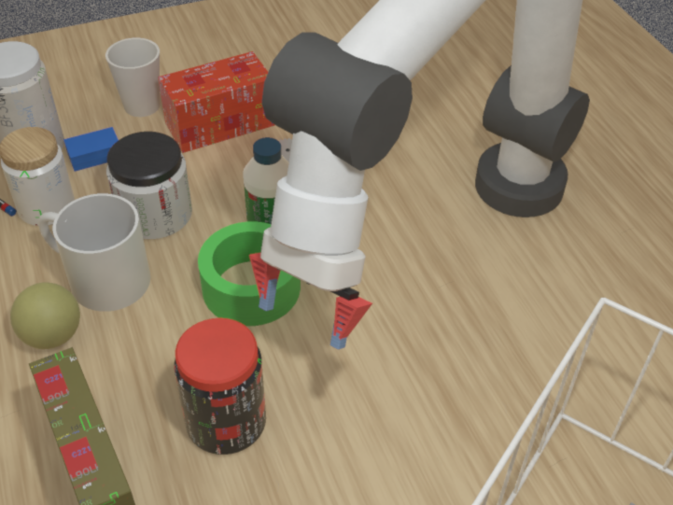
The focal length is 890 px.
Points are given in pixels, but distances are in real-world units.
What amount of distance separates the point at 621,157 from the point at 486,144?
16.7 centimetres

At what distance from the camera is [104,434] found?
2.391 ft

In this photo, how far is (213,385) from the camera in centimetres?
73.8

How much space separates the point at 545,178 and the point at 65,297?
1.800ft

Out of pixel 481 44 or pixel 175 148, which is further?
pixel 481 44

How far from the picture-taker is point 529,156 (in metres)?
0.995

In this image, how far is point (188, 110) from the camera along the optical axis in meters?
1.066

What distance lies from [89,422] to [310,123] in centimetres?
30.9

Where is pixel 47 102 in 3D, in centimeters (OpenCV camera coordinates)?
(-34.0, -17.7, 104.3)

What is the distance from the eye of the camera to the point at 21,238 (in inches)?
39.52

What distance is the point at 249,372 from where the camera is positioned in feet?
2.469

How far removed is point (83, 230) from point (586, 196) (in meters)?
0.582

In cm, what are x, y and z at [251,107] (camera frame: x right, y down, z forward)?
(-10.6, -18.0, 110.8)

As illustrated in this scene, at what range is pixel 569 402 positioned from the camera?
86.6 centimetres

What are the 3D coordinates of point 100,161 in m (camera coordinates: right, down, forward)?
(-0.289, -0.112, 1.087)

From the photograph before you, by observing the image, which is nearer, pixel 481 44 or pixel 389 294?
pixel 389 294

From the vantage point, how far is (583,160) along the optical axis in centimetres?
111.0

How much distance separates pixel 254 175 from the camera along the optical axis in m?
0.943

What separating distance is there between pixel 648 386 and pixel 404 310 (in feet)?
0.831

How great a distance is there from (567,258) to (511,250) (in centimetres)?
6.3
